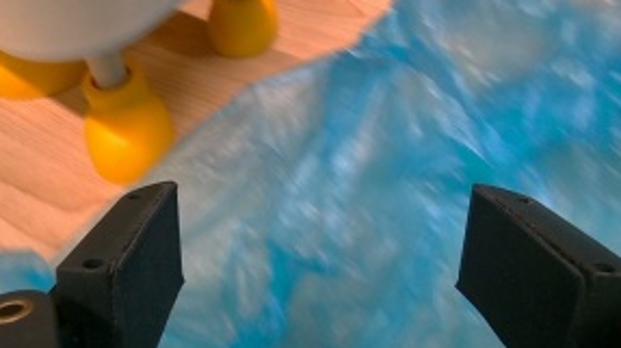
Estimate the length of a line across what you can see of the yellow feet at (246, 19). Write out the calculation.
Real span ≈ 3.4 cm
Endpoints: (208, 19), (278, 19)
Span in pixels = 278 − 208 = 70 px
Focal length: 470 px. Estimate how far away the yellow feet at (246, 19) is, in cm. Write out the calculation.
Depth = focal length × real span / span in pixels = 470 × 3.4 / 70 = 22.8 cm
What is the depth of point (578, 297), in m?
0.067
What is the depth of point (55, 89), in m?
0.218
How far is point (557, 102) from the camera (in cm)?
20.4
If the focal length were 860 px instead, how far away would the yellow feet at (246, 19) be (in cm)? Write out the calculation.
Depth = focal length × real span / span in pixels = 860 × 3.4 / 70 = 41.8 cm
